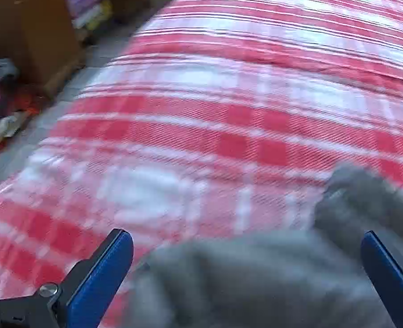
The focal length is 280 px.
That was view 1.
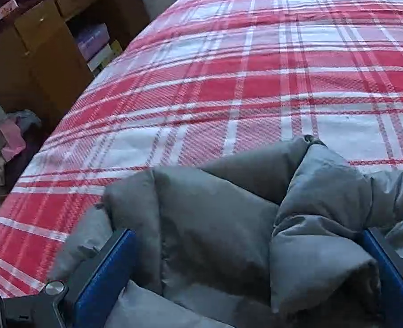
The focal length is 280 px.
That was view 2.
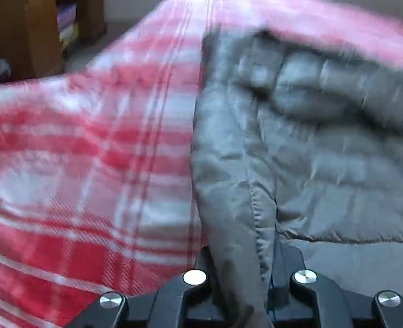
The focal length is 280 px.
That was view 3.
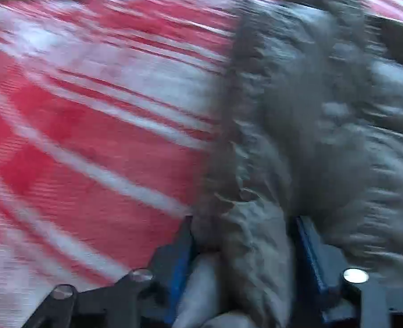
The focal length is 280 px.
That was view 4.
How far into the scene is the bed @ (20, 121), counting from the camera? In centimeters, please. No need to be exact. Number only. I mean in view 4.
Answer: 15
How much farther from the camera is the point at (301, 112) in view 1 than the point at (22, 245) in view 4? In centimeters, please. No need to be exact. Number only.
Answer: 18
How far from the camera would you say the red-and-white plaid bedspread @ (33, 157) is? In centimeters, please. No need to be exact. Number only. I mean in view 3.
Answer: 29
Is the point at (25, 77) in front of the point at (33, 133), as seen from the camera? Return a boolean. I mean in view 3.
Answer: false
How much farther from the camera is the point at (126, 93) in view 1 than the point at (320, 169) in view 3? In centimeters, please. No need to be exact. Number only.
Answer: 12
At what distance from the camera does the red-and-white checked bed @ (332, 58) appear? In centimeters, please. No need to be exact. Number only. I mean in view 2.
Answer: 23
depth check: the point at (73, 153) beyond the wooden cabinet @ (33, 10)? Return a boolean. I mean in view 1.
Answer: false
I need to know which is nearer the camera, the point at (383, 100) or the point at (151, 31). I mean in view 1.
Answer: point at (383, 100)
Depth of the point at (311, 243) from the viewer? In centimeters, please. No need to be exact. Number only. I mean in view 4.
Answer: 9
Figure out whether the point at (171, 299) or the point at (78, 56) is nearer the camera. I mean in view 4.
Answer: point at (171, 299)
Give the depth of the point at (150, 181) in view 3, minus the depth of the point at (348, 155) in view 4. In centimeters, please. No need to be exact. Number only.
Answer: 16
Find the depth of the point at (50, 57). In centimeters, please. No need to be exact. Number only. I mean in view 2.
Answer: 115
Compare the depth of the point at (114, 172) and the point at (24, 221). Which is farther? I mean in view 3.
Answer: point at (114, 172)
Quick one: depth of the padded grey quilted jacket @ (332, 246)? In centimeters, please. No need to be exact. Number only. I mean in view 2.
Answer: 9
